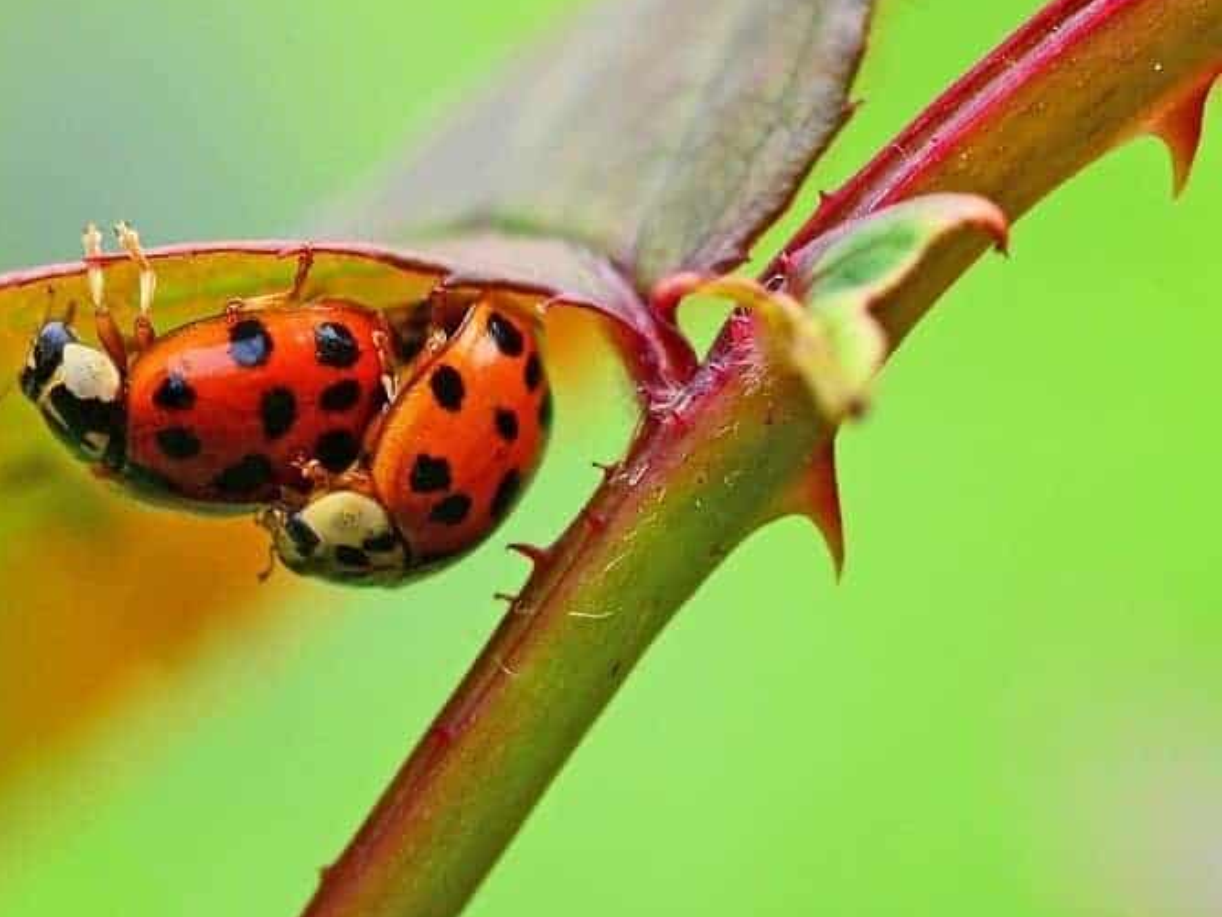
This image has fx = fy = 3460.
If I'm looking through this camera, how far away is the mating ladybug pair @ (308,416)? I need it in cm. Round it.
7 cm
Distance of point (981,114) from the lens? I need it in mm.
55 mm
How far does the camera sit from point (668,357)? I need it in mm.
58 mm
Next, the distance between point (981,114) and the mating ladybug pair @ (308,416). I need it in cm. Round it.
2 cm
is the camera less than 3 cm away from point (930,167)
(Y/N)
N
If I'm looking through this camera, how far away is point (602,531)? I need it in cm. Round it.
6 cm
